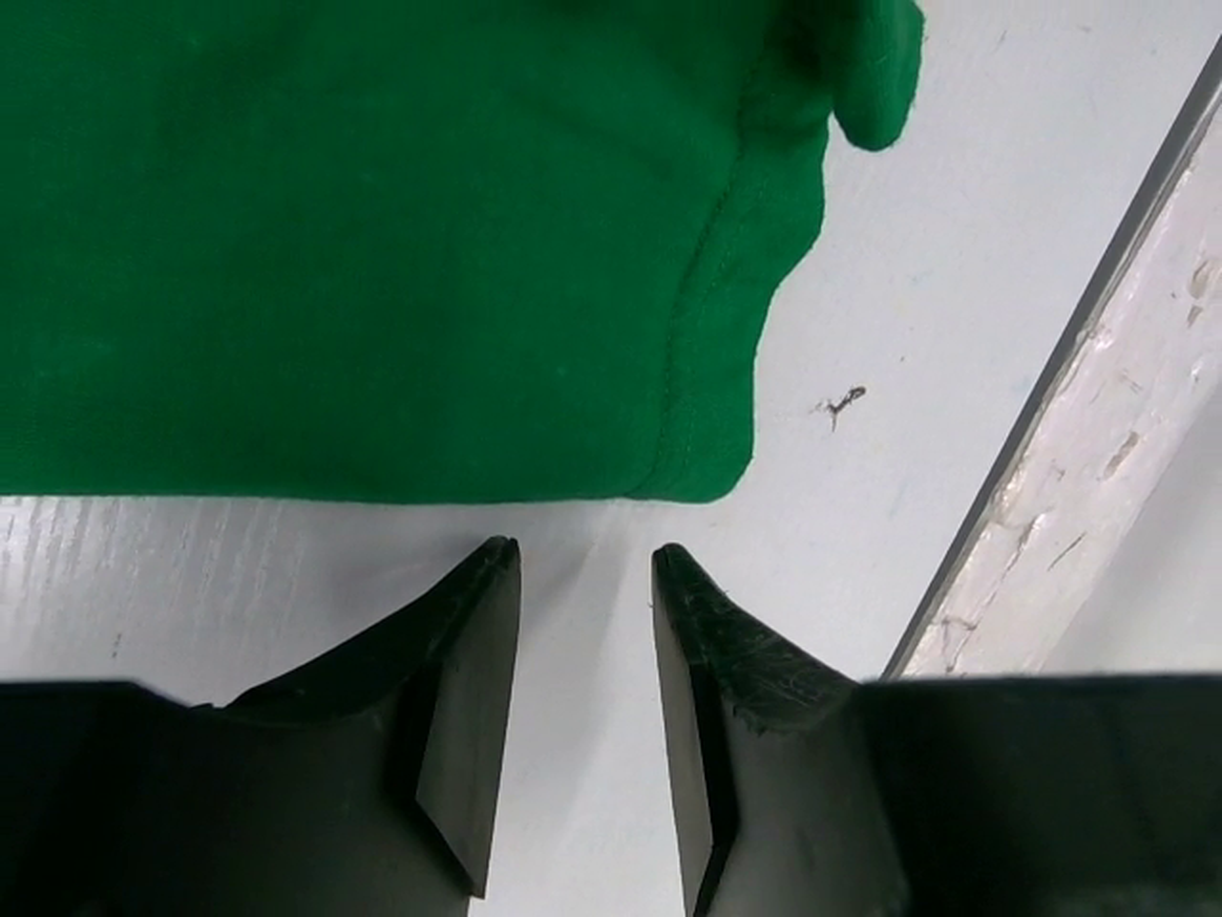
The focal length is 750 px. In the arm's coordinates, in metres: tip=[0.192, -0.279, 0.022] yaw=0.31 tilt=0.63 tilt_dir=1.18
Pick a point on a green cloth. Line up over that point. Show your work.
Green cloth: at (337, 249)
Where the gripper would land: (560, 520)
Gap right in the image ≈ -0.037 m
Gap up in the image ≈ 0.060 m
Image right, in the arm's axes = (cos(yaw), sin(yaw)) = (cos(0.31), sin(0.31)) = (0.952, 0.305)
Image up, in the arm's axes = (-sin(yaw), cos(yaw)) = (-0.305, 0.952)
Move = gap right × image right + gap up × image up = -0.037 × (0.952, 0.305) + 0.060 × (-0.305, 0.952) = (-0.054, 0.046) m
Target = tip + move = (0.192, -0.279) + (-0.054, 0.046) = (0.138, -0.233) m
Length of the move = √((-0.054)² + 0.046²) = 0.071 m
Lined up before moving (within 0.02 m)? 0.071 ≥ 0.02, so no
